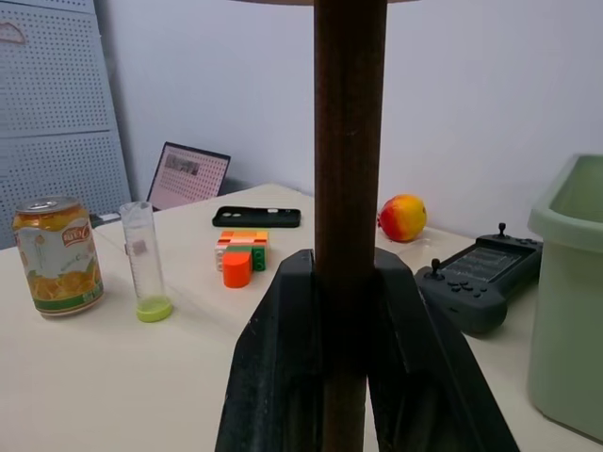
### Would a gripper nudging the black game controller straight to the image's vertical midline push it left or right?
Left.

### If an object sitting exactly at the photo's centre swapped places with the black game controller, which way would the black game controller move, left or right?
Left.

